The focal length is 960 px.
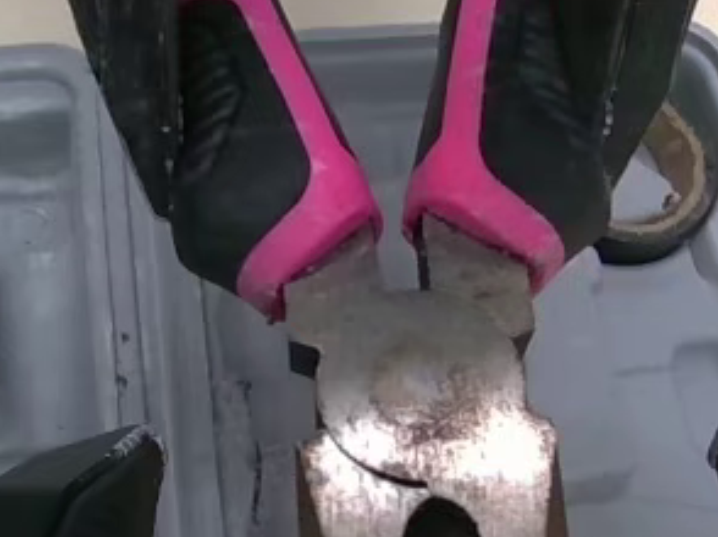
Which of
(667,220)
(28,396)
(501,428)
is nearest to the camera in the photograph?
(501,428)

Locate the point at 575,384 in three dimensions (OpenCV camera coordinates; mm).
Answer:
(41, 22, 178)

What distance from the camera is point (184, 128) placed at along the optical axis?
0.344 ft

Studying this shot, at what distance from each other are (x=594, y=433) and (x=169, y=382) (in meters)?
0.078

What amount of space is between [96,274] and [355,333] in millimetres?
87

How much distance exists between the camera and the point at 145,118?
0.101 metres

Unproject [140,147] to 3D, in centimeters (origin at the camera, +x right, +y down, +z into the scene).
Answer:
(-2.3, -1.2, 10.2)

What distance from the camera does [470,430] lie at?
0.310ft

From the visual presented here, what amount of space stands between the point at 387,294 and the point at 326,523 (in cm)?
2.5

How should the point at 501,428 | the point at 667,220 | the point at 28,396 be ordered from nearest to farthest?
1. the point at 501,428
2. the point at 28,396
3. the point at 667,220

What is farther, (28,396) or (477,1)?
(28,396)

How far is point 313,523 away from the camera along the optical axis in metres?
0.091

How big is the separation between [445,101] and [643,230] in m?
0.094

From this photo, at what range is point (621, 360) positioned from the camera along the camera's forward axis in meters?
0.183

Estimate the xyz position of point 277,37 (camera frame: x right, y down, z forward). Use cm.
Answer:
(-0.9, -2.6, 11.1)

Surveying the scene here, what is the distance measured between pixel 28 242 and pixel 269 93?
0.098m

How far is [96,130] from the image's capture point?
188mm

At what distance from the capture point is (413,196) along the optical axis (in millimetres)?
109

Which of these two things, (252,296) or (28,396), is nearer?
(252,296)

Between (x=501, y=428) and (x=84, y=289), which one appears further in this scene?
(x=84, y=289)

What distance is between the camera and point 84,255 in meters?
0.175

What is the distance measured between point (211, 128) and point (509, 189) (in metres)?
0.033

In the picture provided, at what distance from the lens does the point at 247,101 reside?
10.6 centimetres
